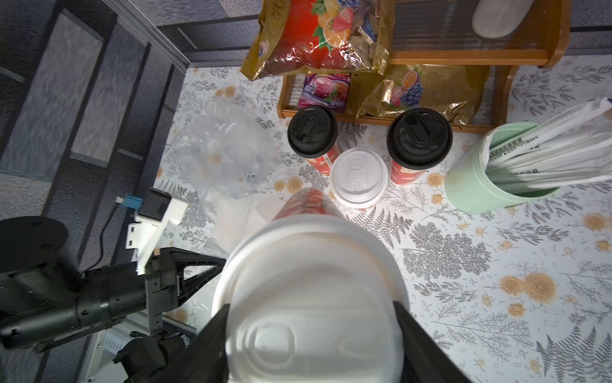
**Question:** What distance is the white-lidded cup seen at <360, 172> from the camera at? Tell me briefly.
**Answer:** Somewhere near 323 millimetres.

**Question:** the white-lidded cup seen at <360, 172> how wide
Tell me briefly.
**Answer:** 86 millimetres or so.

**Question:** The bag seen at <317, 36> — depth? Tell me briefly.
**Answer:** Estimated at 351 millimetres.

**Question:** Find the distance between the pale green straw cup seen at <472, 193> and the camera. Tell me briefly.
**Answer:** Depth: 359 millimetres.

